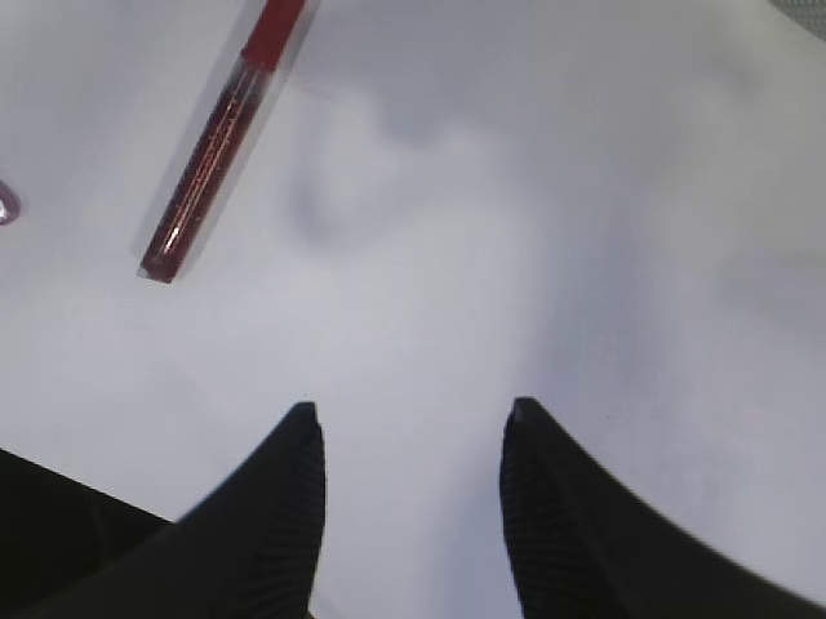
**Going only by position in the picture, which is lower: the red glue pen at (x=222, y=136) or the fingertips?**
the fingertips

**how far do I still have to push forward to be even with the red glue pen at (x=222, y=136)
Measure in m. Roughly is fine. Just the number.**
0.15

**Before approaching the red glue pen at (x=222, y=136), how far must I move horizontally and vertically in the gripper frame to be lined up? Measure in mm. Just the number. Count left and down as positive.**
[+69, -24]

